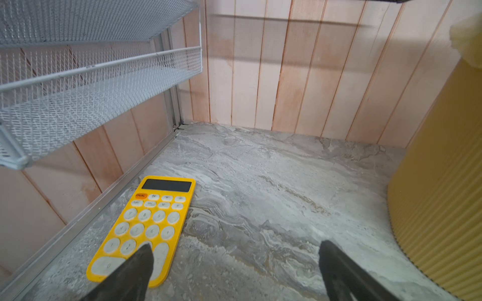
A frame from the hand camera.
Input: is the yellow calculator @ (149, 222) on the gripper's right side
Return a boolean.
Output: False
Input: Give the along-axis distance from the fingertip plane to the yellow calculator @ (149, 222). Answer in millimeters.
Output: 99 mm.
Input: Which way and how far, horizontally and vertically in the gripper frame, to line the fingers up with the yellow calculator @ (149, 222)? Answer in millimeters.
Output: Left by 109 mm / down by 82 mm.
